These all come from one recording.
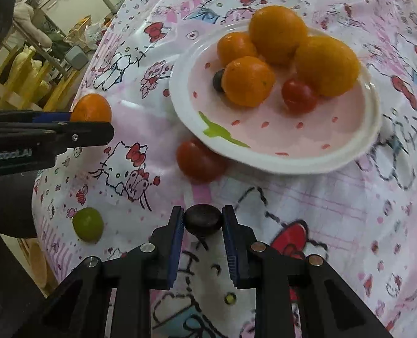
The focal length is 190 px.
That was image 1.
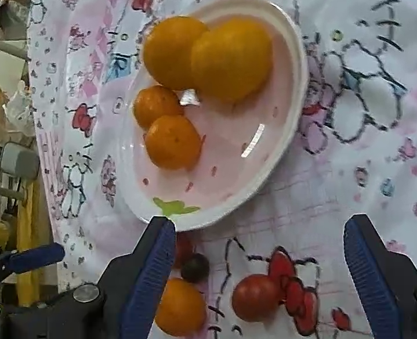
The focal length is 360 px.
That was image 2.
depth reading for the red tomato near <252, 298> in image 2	0.21 m.
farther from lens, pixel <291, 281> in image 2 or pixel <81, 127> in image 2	Pixel <81, 127> in image 2.
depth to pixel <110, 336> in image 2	0.07 m.
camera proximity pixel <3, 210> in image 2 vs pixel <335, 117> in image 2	Pixel <335, 117> in image 2.
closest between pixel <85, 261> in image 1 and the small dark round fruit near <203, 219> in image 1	Pixel <85, 261> in image 1.
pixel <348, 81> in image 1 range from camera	0.11 m.
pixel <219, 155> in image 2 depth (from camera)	0.28 m.
